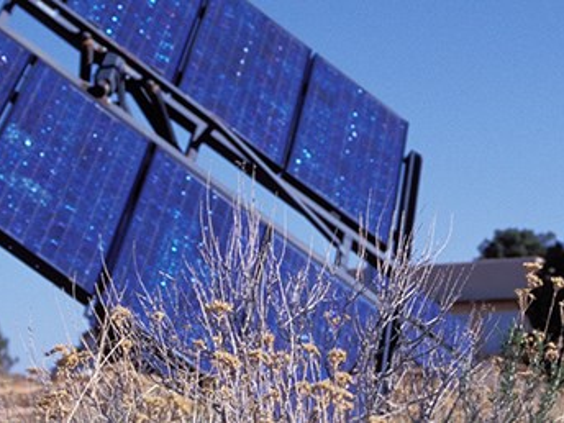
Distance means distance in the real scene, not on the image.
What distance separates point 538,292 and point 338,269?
26260mm

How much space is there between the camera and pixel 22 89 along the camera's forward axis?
28.7ft

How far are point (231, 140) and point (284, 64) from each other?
5.50 ft

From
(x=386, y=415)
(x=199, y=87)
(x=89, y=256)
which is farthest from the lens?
(x=199, y=87)

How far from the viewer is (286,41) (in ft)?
36.3

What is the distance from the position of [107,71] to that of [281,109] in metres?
1.38

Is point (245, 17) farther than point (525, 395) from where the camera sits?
Yes

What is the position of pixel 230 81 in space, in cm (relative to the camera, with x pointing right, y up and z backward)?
(-32, 80, -985)

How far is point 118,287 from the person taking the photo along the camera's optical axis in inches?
294

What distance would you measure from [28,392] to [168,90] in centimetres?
305

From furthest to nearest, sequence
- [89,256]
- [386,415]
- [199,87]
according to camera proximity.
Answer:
1. [199,87]
2. [89,256]
3. [386,415]

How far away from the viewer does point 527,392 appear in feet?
14.7

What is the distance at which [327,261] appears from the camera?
16.7ft

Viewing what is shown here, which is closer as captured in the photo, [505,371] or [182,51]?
[505,371]

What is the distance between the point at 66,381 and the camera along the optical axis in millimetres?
4759

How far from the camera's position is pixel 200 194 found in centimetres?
848

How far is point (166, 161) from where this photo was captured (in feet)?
28.6

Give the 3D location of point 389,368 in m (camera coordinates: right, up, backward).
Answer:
(0.32, -0.47, -4.80)

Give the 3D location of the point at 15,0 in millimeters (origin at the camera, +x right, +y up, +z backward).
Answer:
(-1557, 1231, -9342)

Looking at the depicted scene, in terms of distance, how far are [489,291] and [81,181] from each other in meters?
30.8

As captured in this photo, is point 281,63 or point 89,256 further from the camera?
point 281,63

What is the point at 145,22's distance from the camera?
9590 millimetres

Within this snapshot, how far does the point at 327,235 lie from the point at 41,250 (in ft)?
6.59
